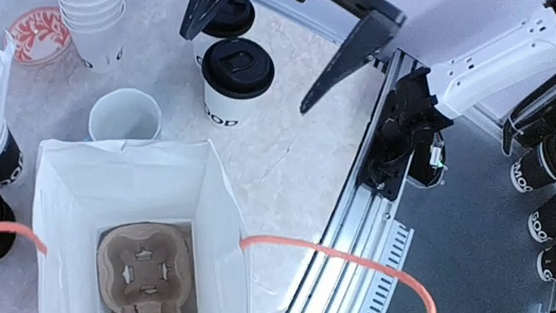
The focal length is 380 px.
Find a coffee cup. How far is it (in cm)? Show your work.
Position in the image: (238, 69)
Opposite edges: (204, 82), (272, 82)
Apparent size = 272 - 204 = 68 px
Actual size ≈ 8.1 cm
Distance from the camera = focal length · actual size / apparent size = 380 · 8.1 / 68 = 45.3 cm
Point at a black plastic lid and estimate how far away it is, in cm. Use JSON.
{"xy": [233, 19], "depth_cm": 46.1}
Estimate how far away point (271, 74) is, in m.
0.448
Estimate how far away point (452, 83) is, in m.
0.394
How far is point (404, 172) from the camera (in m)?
0.549
